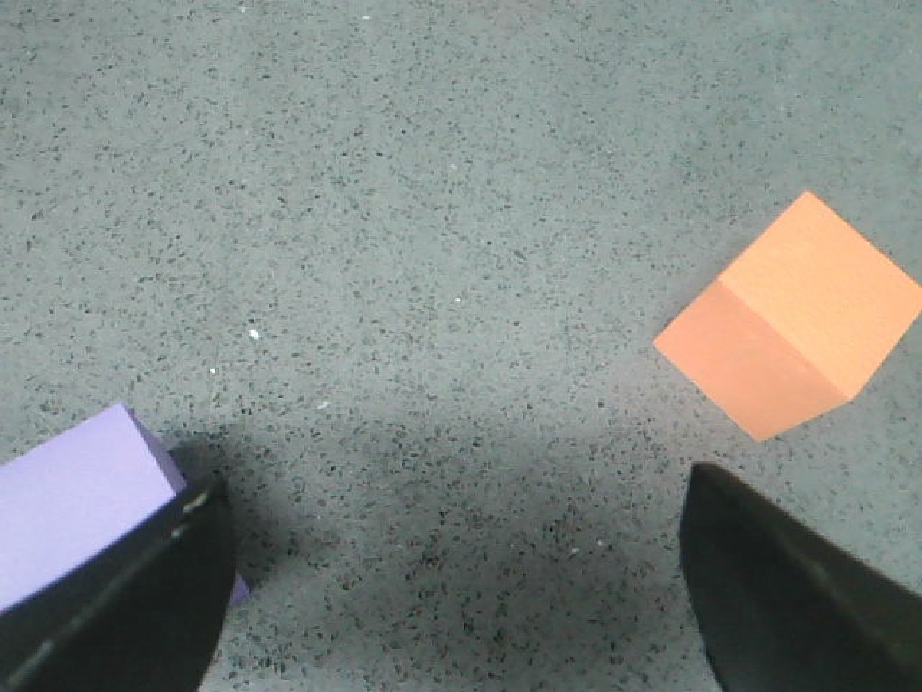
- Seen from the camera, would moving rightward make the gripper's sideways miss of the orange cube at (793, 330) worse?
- no
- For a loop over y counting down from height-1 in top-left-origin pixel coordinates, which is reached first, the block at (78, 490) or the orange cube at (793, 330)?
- the block
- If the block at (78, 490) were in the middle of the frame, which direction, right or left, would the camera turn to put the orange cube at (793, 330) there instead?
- right
